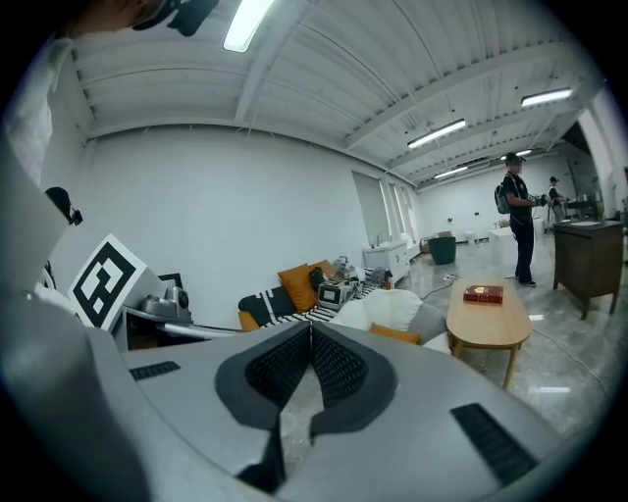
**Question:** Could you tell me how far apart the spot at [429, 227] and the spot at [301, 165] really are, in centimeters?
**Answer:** 541.8

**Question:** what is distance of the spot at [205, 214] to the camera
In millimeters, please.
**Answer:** 1292

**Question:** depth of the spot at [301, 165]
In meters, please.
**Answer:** 2.110

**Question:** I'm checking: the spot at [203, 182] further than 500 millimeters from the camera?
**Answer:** yes

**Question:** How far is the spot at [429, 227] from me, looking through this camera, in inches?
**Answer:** 191.0

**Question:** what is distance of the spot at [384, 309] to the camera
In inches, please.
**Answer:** 41.3

